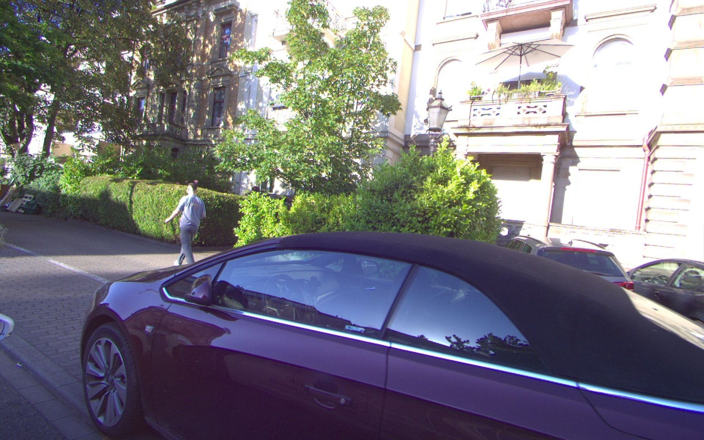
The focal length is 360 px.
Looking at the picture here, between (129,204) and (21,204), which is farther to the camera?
(21,204)

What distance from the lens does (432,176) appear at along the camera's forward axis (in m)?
6.71

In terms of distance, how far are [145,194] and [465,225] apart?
9.19m

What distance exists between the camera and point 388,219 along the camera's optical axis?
671 centimetres

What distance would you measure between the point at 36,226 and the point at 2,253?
5.79 m

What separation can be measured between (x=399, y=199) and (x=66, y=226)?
12.8 metres

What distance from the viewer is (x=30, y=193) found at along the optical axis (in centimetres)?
1548

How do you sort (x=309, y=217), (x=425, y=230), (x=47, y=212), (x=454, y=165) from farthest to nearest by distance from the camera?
(x=47, y=212)
(x=309, y=217)
(x=454, y=165)
(x=425, y=230)

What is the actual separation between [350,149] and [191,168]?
11.2 meters

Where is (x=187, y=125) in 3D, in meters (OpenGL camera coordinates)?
(-10.31, 6.27, -22.50)

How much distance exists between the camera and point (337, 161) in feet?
34.6

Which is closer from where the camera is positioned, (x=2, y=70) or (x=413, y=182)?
(x=413, y=182)

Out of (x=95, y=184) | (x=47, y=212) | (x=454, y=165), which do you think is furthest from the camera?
(x=47, y=212)

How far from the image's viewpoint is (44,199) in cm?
1500

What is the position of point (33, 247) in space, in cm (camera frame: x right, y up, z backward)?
(-750, -39, -848)

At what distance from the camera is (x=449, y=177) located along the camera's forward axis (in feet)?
22.5

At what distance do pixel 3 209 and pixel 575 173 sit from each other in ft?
73.3

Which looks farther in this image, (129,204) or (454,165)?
(129,204)

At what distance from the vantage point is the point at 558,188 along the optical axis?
1203 centimetres

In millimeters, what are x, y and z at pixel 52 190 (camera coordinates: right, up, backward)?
(-12088, 1513, -14548)

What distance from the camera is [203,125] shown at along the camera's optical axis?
864 inches

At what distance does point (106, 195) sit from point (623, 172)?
645 inches

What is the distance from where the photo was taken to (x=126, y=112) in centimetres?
1954
